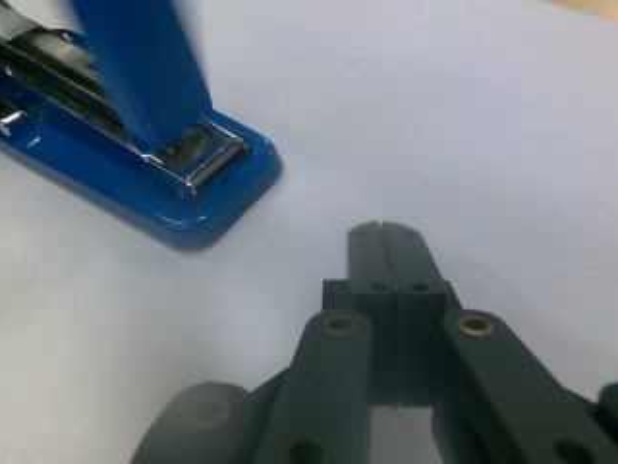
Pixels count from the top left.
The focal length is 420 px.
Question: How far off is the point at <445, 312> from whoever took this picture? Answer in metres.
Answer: 0.07 metres.

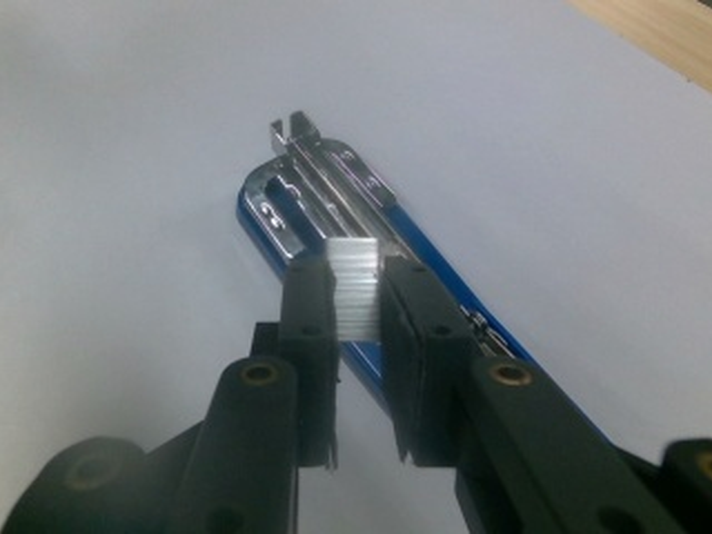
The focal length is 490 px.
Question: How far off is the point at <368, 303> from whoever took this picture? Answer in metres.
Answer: 0.10 metres.

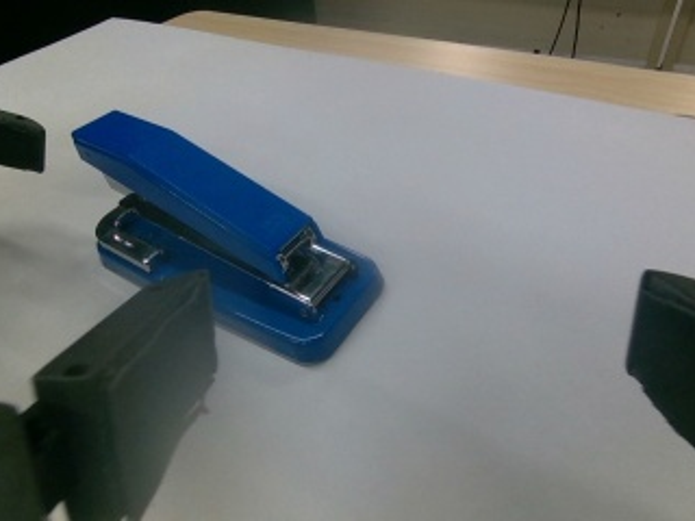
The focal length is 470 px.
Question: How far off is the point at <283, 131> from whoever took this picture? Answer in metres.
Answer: 0.29 metres.

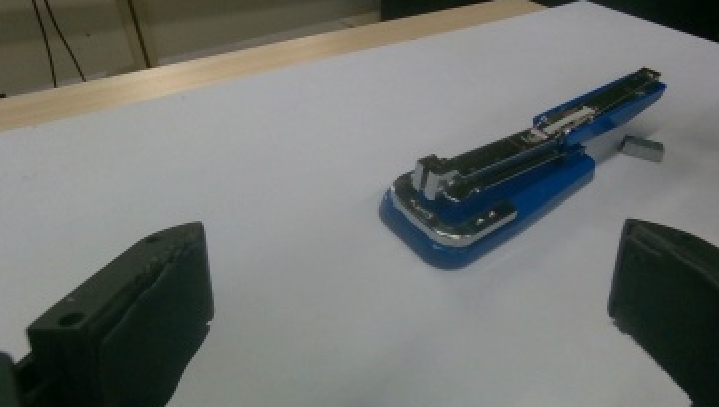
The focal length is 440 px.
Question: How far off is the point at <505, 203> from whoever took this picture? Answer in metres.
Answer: 0.22 metres.

